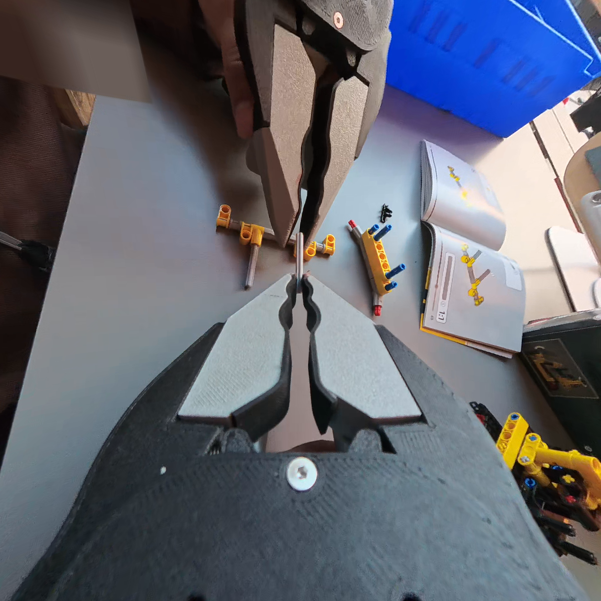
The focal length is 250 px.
whether the silver screw at (x=301, y=473) is farther from the viewer than the surface at (x=1, y=551)
(yes/no)
=> no
Is the surface at (x=52, y=213) at a shallower depth than the surface at (x=354, y=82)? (yes/no)
=> no
Give me the depth of the surface at (x=20, y=271).
=> 16.0 cm
The surface at (x=53, y=508) vs the surface at (x=566, y=318): is the first one nearer the camera? (yes/no)
=> yes
Work out how far the surface at (x=20, y=271) is from the silver screw at (x=301, y=473).
=> 21.5 cm
what is distance of the surface at (x=342, y=423) to the camera
=> 6.9 cm
